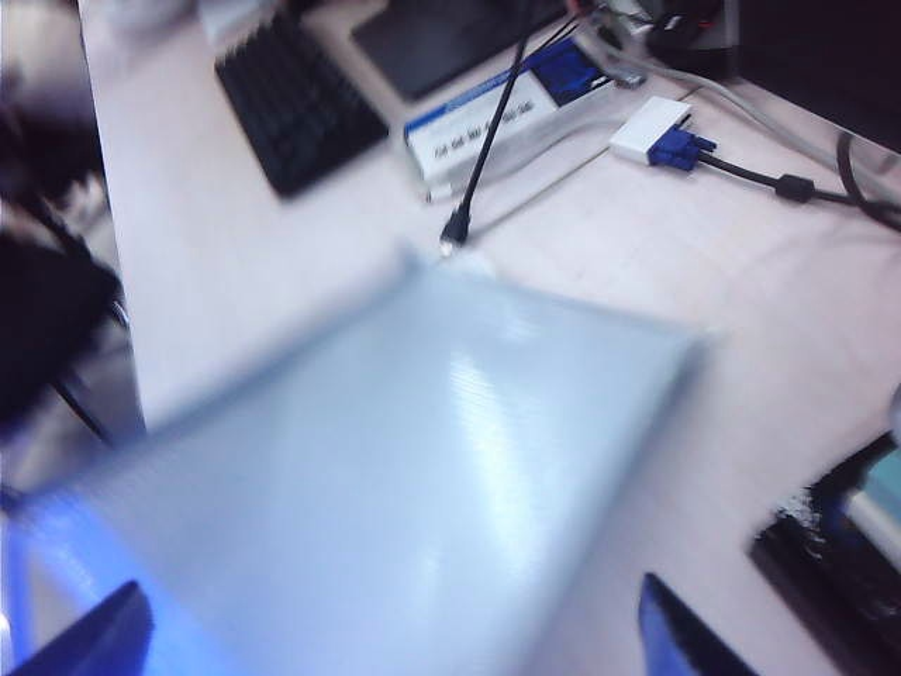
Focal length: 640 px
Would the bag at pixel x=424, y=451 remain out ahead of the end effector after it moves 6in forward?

Yes.

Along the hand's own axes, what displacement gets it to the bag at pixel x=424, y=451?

Left by 0.8in; down by 8.4in; forward by 10.6in.

